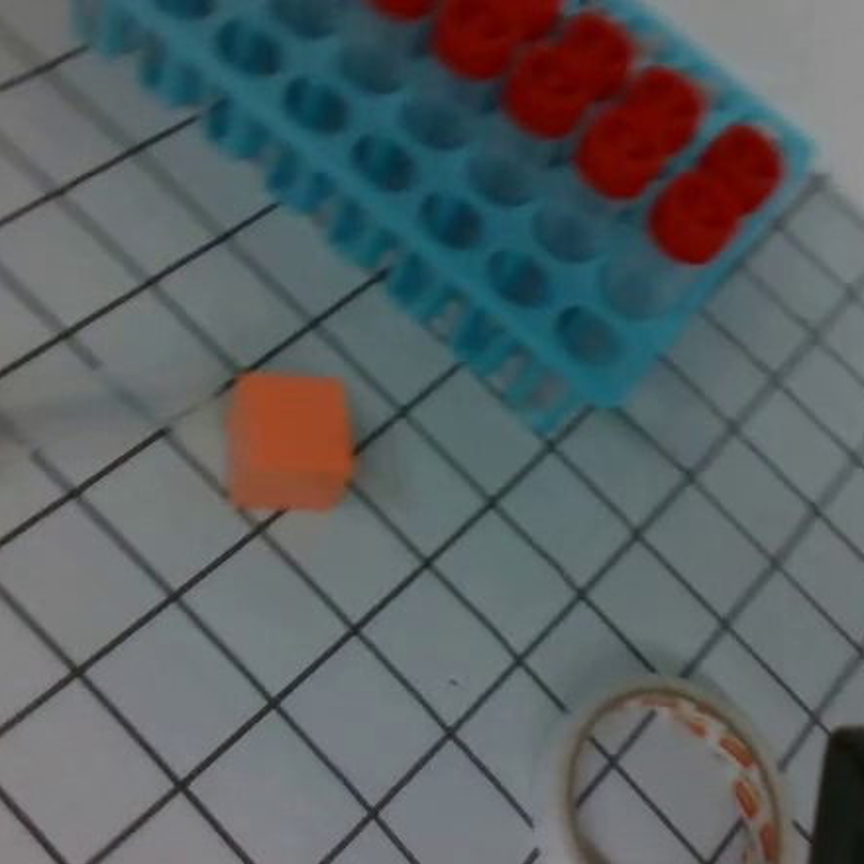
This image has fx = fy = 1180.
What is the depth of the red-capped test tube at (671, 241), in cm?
44.2
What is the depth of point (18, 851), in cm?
36.7
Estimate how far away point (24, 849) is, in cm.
36.8
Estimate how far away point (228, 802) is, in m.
0.393
